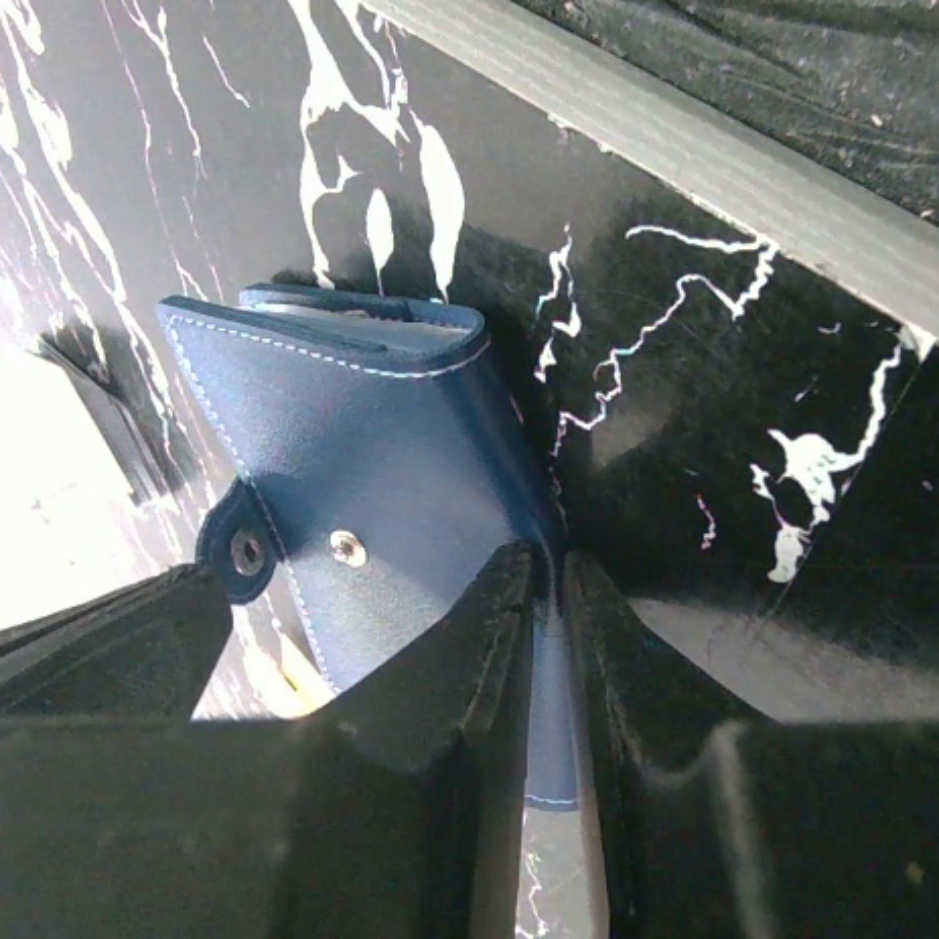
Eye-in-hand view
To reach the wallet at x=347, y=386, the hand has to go left.
